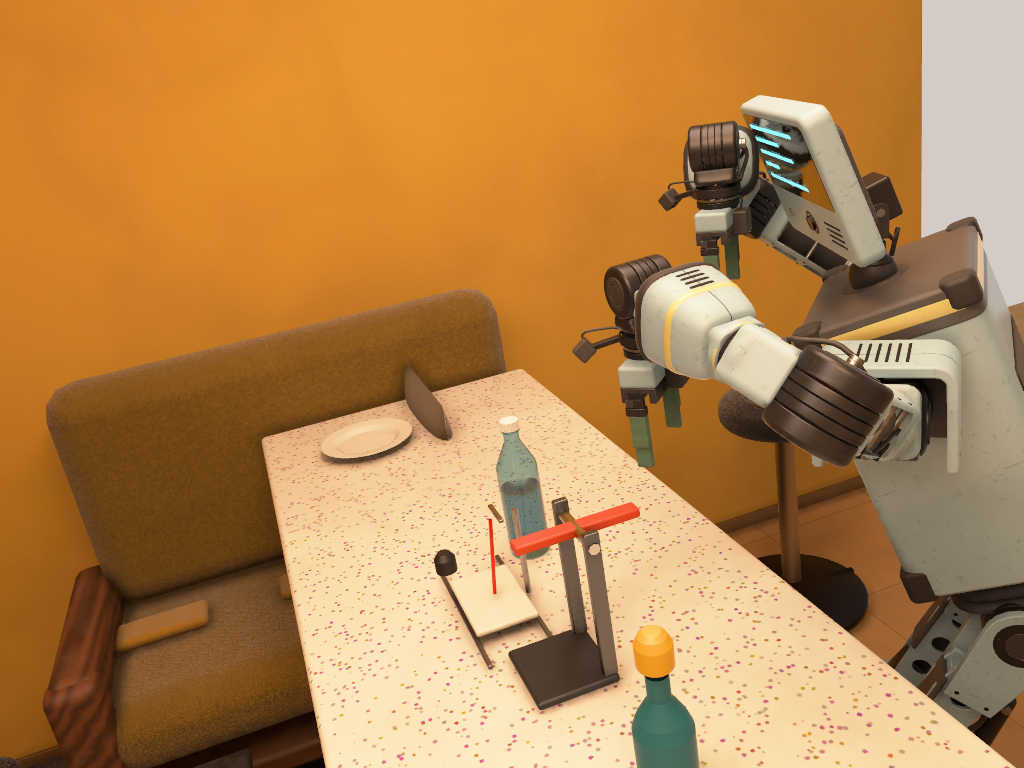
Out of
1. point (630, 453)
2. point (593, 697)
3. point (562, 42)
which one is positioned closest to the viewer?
point (593, 697)

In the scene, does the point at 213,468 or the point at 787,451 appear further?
the point at 787,451

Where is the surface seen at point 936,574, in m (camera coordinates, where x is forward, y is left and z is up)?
(1.299, -0.622, -0.279)

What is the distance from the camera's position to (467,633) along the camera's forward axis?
4.434ft

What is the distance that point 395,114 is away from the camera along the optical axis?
2396 millimetres

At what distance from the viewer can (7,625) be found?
8.039 feet

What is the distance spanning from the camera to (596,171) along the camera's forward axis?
8.627ft

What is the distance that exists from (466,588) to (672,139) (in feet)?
5.710

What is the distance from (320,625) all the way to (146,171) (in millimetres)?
1373

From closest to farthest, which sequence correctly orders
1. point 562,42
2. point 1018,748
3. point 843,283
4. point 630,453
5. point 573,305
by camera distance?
point 843,283 < point 1018,748 < point 562,42 < point 573,305 < point 630,453

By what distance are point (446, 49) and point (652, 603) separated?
65.51 inches

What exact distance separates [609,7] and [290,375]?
4.461 ft

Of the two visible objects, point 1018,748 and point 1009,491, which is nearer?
point 1009,491

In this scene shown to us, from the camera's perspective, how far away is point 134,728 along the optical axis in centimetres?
192.0

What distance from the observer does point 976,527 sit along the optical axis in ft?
4.090

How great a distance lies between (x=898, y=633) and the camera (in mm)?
2544

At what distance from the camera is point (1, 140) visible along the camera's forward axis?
83.42 inches

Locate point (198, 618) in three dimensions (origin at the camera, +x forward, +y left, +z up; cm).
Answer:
(216.7, 76.6, -57.3)

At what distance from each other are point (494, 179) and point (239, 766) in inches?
64.14

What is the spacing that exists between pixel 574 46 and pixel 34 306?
1599 mm

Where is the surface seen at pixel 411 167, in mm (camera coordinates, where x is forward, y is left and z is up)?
(2451, 278, 599)

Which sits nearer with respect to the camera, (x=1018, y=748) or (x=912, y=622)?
(x=1018, y=748)

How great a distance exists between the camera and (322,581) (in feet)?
5.116
